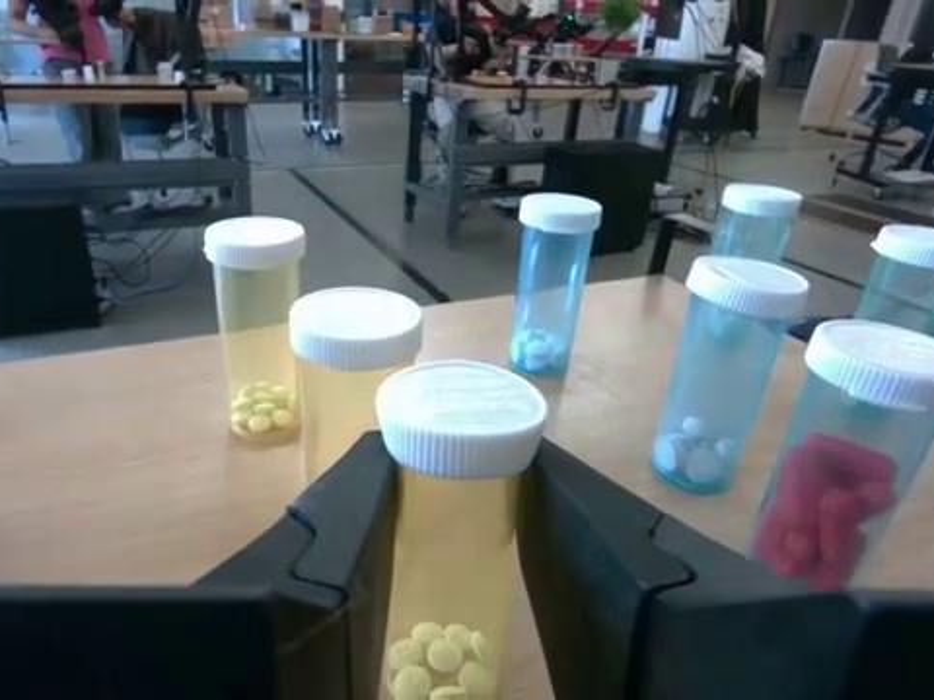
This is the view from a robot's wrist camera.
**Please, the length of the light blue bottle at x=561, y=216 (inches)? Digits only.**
2.6

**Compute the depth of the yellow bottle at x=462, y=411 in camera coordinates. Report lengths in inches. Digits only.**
3.9

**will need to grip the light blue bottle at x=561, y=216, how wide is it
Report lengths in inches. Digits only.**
0.9

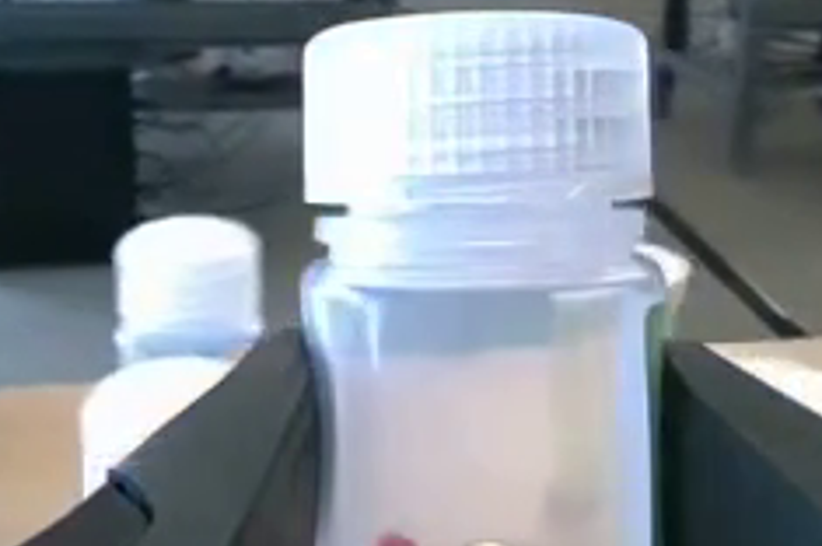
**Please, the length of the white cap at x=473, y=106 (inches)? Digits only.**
1.2

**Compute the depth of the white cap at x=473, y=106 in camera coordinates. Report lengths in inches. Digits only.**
3.8

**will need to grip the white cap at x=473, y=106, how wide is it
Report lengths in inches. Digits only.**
0.6

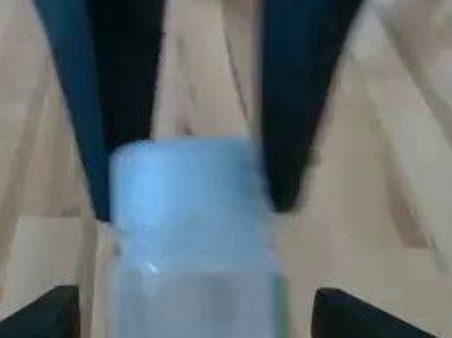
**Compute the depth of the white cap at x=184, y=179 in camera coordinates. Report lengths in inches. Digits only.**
4.0

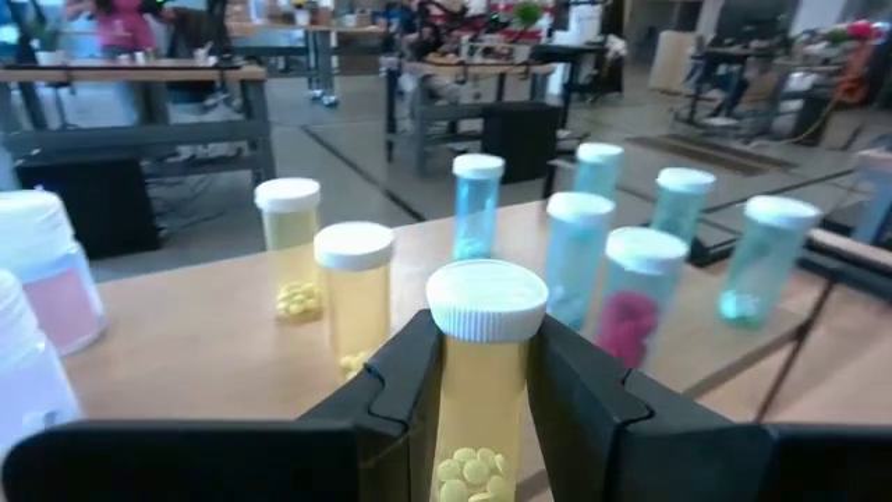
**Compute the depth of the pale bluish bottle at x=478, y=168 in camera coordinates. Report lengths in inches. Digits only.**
9.7

